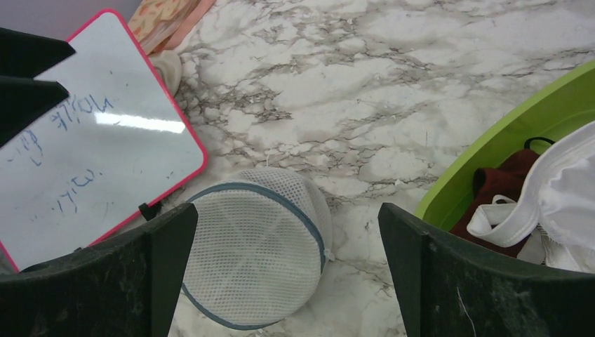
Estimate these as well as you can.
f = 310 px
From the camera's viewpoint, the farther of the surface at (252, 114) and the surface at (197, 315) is the surface at (252, 114).
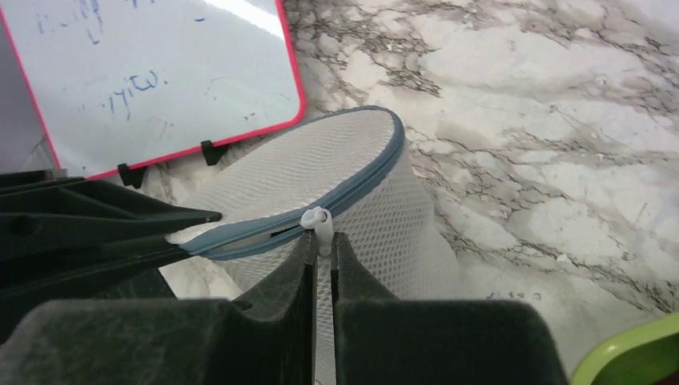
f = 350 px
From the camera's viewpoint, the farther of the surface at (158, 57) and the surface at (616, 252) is the surface at (158, 57).
